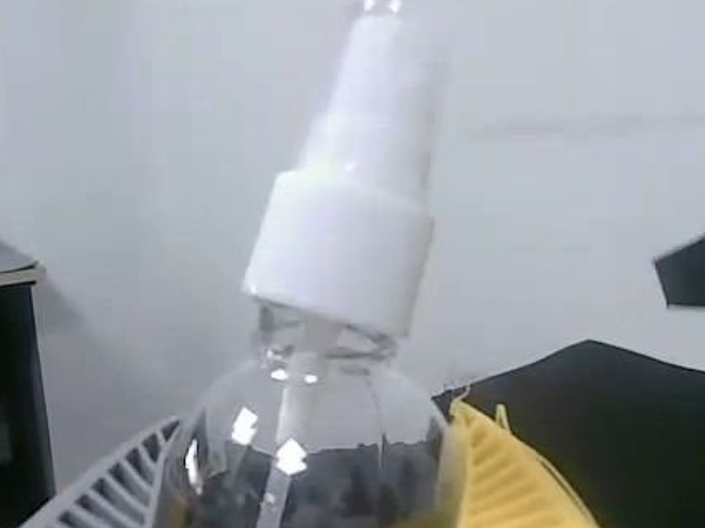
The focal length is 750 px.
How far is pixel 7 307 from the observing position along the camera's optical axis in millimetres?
1777

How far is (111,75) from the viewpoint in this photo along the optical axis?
1.675 metres

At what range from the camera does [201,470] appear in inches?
4.17

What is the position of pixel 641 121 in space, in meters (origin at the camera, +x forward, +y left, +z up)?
(0.726, -0.268, 0.132)

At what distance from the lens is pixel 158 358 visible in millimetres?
1639

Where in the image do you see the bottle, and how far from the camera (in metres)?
[341, 504], 0.100 metres

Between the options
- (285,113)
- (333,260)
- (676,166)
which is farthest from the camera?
(285,113)

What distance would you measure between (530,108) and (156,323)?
1.053m

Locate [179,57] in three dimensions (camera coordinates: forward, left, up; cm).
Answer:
(142.1, 32.8, 39.2)

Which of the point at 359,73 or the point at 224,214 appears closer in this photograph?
the point at 359,73

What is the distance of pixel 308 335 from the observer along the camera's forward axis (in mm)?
109

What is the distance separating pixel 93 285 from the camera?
1889mm

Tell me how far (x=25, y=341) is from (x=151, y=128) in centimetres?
67.1

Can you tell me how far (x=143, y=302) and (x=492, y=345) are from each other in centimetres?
100.0

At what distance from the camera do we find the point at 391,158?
109mm

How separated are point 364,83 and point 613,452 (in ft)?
1.669

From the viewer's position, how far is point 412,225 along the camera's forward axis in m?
0.108

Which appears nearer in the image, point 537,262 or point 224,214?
point 537,262
